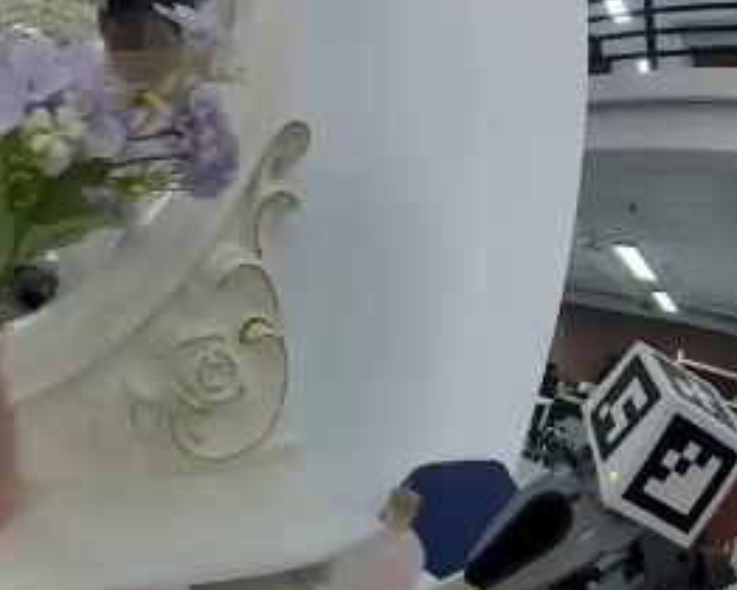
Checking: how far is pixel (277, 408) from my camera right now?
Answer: About 38.0 centimetres from the camera.
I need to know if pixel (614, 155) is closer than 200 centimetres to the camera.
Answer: Nope
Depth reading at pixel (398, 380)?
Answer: Depth: 58.0 centimetres.
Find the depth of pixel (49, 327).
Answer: Somewhere near 23.3 centimetres.
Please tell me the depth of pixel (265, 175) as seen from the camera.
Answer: It's about 35.4 centimetres away.
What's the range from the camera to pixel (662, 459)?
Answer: The camera is 19.1 centimetres from pixel (662, 459).
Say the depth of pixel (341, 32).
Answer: It's 44.3 centimetres away.
